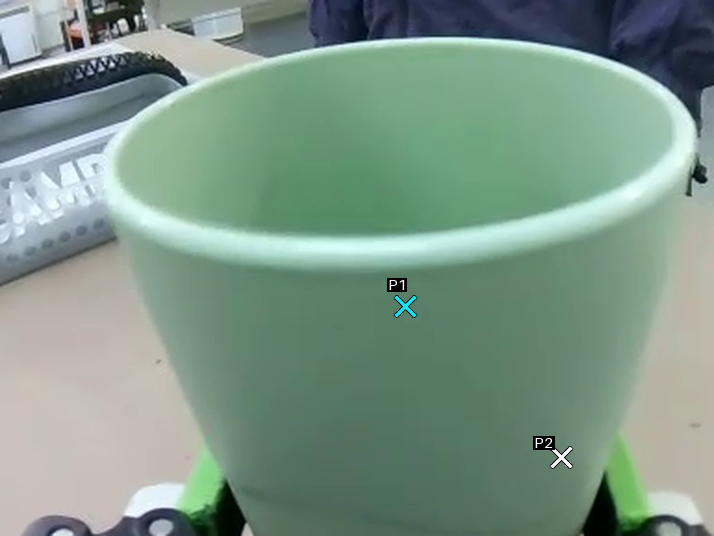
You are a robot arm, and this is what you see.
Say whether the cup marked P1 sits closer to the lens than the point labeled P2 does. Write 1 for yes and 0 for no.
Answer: 1
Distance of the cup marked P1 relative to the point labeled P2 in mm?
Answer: around 38 millimeters
